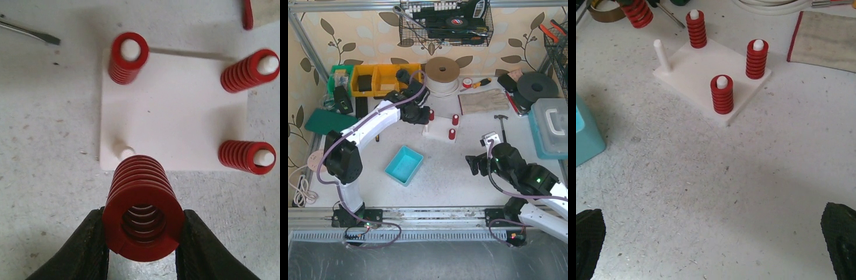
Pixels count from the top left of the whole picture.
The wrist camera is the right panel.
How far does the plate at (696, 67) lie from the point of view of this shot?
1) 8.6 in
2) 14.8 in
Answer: 2)
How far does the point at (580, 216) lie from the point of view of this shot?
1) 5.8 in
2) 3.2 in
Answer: 2)
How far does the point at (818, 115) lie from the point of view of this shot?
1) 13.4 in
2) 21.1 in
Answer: 1)
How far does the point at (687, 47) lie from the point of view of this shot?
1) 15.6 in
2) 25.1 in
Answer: 1)
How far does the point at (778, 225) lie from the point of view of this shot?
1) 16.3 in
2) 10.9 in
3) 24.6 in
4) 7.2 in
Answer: 2)
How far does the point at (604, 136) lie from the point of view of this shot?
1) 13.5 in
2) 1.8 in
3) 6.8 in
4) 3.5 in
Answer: 1)
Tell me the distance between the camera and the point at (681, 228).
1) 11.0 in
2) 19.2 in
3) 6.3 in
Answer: 1)
